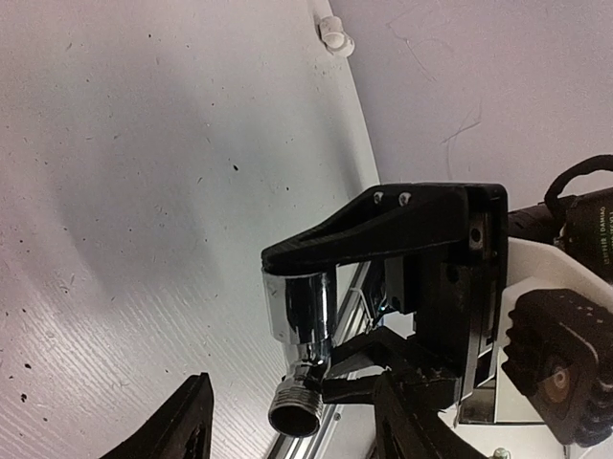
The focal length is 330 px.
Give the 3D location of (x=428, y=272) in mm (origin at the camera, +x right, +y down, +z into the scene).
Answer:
(64, 24, 151)

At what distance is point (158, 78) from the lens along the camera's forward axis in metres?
0.193

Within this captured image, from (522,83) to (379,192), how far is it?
52.4 centimetres

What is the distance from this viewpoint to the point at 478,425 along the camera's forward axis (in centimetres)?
380.6

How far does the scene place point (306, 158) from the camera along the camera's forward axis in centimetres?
37.4

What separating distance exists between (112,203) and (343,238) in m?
0.133

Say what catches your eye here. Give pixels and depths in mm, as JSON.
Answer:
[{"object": "silver faucet", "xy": [300, 311], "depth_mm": 116}]

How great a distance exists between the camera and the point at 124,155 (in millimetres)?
172

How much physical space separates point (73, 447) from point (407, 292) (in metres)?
0.205

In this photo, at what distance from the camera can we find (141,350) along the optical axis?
0.173 metres

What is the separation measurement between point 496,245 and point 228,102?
226 mm

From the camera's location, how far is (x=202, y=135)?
230 millimetres

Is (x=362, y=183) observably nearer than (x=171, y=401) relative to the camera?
No

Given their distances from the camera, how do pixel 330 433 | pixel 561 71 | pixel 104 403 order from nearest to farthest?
pixel 104 403 → pixel 330 433 → pixel 561 71

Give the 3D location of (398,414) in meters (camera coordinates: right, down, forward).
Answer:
(0.027, 0.051, 0.074)

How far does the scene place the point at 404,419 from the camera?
70mm

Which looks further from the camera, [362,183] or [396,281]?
[362,183]

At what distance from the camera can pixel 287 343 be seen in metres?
0.121
